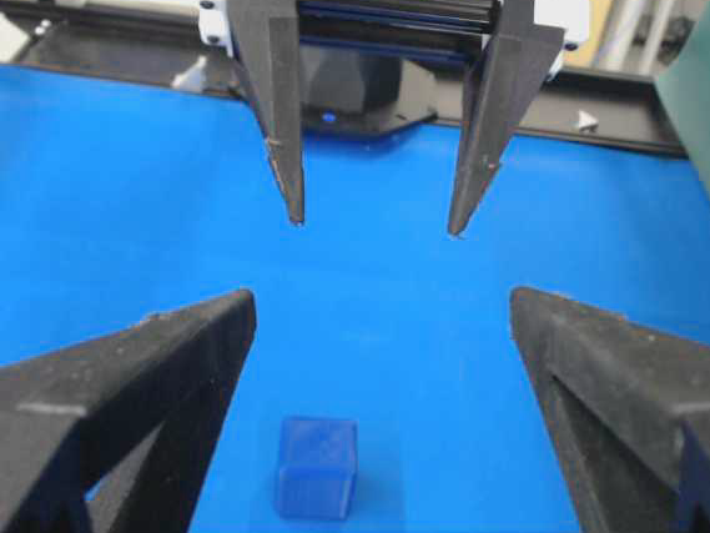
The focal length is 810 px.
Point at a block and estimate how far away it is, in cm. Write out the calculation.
Location: (317, 461)
Endpoints: (313, 518), (321, 419)
Size in pixels = sqrt((321 - 313)**2 + (518 - 419)**2) = 99 px
True size ~ 5.2 cm
Depth = focal length * true size / size in pixels = 810 * 5.2 / 99 = 42.5 cm
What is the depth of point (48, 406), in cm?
9.0
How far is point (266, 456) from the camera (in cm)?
45.7
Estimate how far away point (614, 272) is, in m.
0.654
